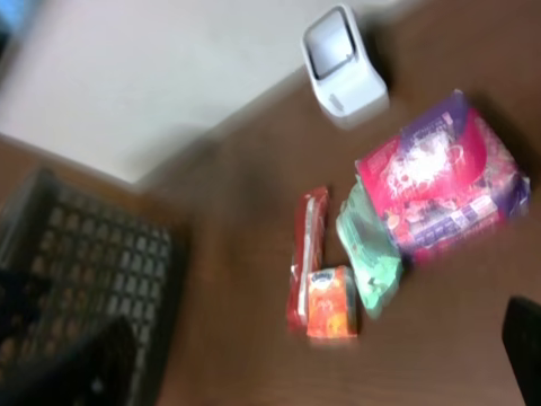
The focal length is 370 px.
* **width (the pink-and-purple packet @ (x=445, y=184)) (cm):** 12.0
